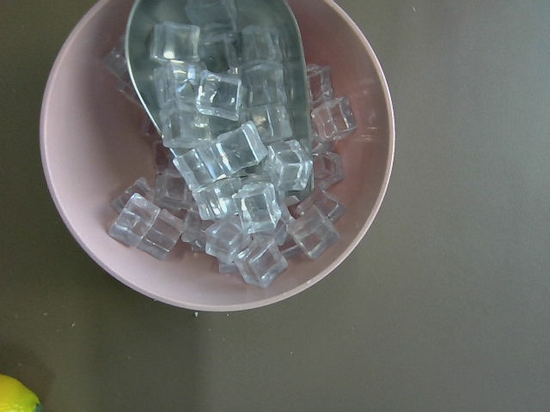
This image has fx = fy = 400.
Query: The surface at x=46, y=33 — depth?
Result: I'd estimate 12.4 inches.
Query: Depth estimate for the surface at x=168, y=347, please.
Result: It's 12.8 inches away.
Query: Checking: how far is the surface at x=58, y=371 from my camera right now?
Result: It's 12.7 inches away.
